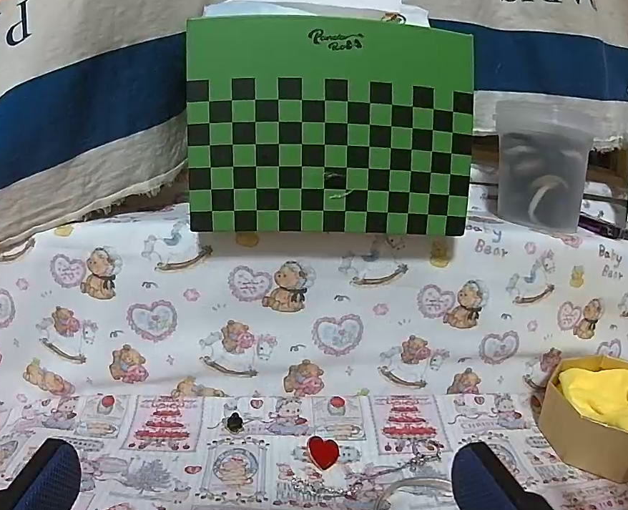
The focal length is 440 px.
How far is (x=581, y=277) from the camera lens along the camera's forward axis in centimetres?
32.2

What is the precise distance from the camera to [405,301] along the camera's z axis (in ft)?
1.02

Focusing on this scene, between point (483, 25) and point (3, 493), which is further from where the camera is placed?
point (483, 25)

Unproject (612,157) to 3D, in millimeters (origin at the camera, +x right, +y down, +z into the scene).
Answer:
(383, -137, 458)

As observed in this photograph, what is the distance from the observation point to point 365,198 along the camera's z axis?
0.27m

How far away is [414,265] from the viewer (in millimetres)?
304

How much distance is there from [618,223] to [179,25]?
0.49 m

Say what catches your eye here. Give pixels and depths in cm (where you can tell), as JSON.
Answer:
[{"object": "green checkered box", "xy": [330, 132], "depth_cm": 25.4}, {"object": "lidded clear tub", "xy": [544, 164]}, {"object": "silver chain", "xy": [365, 476]}, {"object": "gold octagonal box", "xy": [611, 435], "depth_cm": 23.0}]

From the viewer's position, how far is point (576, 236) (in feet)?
1.07

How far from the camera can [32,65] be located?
22.7cm

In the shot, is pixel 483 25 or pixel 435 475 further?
pixel 483 25

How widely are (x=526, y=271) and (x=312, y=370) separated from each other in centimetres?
18.3

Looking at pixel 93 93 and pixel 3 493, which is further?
pixel 93 93

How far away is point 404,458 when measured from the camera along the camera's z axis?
267mm

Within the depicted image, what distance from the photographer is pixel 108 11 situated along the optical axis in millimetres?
241

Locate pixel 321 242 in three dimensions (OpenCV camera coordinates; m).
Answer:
(0.005, -0.009, 0.293)

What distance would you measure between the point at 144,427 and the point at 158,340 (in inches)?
2.59

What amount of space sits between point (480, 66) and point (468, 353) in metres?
0.27
